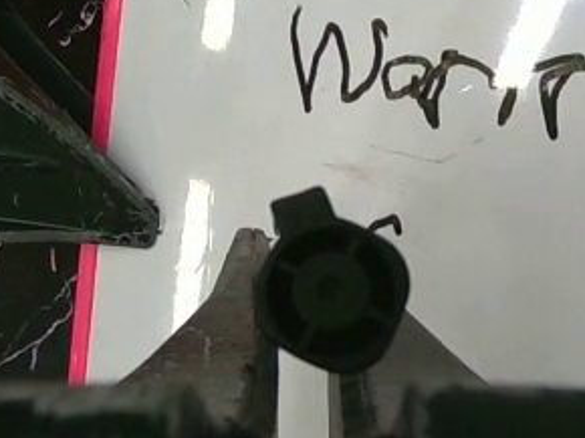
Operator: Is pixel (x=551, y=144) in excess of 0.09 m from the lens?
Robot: Yes.
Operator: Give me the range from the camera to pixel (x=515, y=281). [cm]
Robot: About 21.6 cm.
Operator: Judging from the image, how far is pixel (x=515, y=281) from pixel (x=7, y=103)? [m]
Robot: About 0.147 m.
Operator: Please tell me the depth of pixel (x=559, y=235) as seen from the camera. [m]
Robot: About 0.212 m.
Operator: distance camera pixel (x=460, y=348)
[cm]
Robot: About 22.2 cm.
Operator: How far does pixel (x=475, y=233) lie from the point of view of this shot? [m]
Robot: About 0.218 m.
